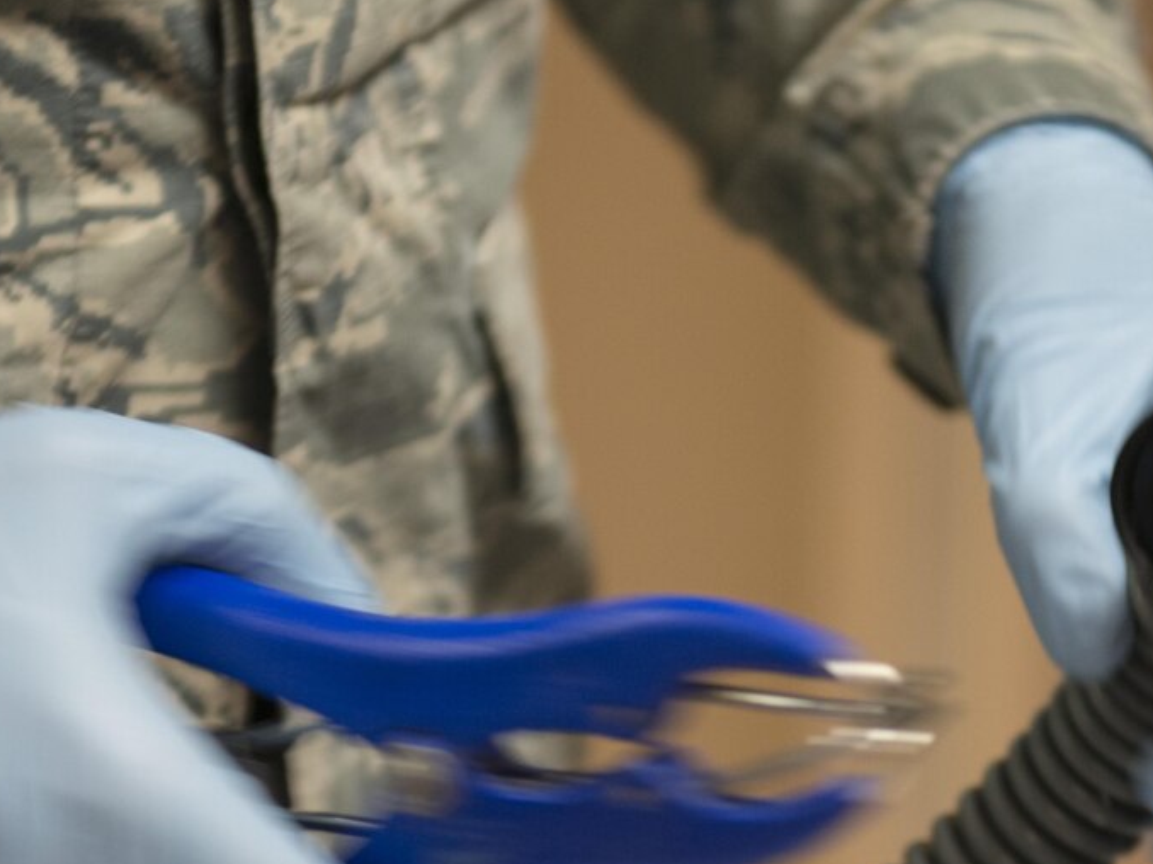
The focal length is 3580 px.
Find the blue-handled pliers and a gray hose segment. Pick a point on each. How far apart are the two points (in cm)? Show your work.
Blue-handled pliers: pixel (536, 693), depth ≈ 59.9 cm
Gray hose segment: pixel (1012, 849), depth ≈ 74.8 cm
Difference in the image plane ≈ 9.0 cm
Depth difference = 74.8 - 59.9 = 14.9 cm
Straight-line distance = √(difference in the image plane² + depth difference²) = √(9.0² + 14.9²) = 17.4 cm
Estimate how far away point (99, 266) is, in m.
0.74
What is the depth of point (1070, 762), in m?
0.75
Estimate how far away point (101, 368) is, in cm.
75.0
